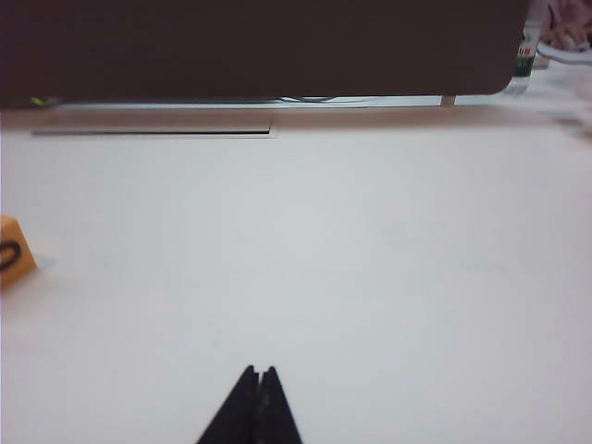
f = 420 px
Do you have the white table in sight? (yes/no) Yes.
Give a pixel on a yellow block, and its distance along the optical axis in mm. column 12, row 256, 350 mm
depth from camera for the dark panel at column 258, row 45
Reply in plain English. About 684 mm from the camera.
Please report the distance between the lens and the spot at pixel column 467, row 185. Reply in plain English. It's about 487 mm away.
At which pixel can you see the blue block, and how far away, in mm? I don't see a blue block.
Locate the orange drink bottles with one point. This photo doesn't show any orange drink bottles.
